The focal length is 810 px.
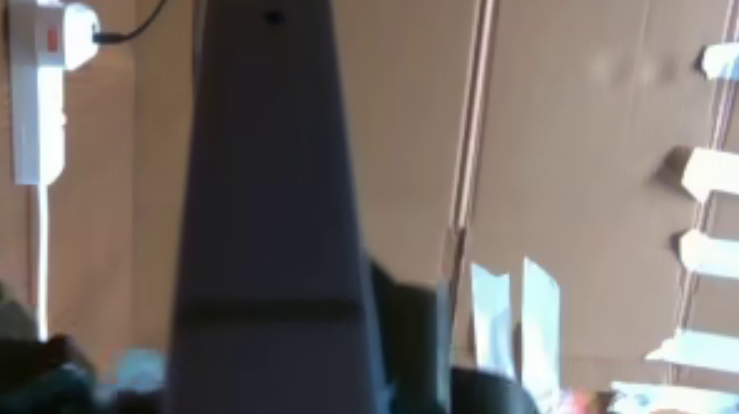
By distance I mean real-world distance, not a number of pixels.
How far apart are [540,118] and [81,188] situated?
1.856 ft

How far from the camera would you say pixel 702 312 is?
1147 mm

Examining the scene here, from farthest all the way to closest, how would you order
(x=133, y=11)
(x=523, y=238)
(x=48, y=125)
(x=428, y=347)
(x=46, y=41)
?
(x=523, y=238) > (x=133, y=11) > (x=48, y=125) > (x=46, y=41) > (x=428, y=347)

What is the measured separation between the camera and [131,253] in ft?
3.448

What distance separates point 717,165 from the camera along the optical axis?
106.8cm

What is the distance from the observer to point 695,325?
1.152 metres

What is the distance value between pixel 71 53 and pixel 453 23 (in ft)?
1.737

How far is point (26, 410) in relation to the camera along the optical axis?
200 mm

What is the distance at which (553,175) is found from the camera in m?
1.066

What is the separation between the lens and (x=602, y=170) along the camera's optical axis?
106.7cm

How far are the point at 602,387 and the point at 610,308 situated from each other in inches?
4.85

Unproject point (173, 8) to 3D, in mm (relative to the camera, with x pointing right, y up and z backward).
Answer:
(-245, 247, -981)

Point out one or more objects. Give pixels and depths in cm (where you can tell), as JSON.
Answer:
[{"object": "strip", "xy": [41, 56], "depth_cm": 59.9}, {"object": "phone", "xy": [265, 180]}]

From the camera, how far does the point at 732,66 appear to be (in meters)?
1.026

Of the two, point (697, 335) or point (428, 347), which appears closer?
point (428, 347)

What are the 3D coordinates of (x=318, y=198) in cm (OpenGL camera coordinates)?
(-0.5, 0.1, -8.1)

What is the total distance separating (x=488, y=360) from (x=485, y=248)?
16.5 centimetres

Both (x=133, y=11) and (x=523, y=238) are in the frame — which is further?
(x=523, y=238)
